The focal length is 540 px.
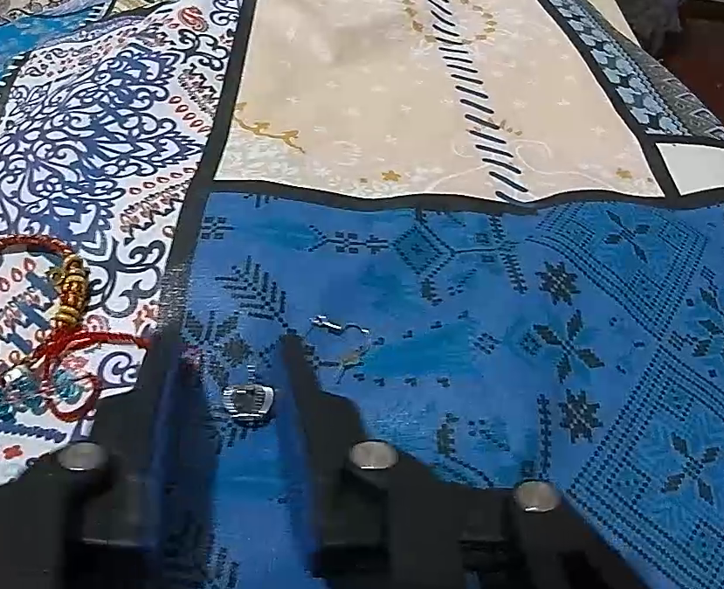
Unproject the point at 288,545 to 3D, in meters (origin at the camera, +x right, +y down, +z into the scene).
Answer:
(-0.011, 0.045, 0.089)

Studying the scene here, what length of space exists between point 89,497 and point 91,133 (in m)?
0.150

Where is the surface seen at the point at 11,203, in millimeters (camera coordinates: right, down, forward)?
(-115, -29, 150)

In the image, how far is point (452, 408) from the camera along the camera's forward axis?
11.5 centimetres

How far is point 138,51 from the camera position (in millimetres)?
197

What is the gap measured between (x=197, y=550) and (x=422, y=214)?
11.6cm

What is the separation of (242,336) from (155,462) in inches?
2.07

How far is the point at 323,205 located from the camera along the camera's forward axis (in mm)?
163

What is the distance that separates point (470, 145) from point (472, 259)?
6.7 cm

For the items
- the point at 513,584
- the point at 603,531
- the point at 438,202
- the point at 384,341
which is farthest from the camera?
the point at 438,202

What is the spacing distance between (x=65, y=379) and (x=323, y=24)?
0.202 metres

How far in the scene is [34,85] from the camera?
258 millimetres

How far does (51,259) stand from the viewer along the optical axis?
140 mm

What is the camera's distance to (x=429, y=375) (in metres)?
0.122

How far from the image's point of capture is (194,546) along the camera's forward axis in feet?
0.285

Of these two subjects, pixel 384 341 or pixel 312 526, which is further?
pixel 384 341

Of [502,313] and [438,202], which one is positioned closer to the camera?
[502,313]

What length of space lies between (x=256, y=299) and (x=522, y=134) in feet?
0.431

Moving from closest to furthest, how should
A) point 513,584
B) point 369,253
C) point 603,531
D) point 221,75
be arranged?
1. point 513,584
2. point 603,531
3. point 369,253
4. point 221,75

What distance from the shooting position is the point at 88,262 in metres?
0.141

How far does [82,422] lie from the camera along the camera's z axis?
0.112m

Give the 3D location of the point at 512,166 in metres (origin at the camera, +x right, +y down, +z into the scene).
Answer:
(0.057, -0.044, 0.190)

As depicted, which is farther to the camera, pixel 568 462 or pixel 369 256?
pixel 369 256
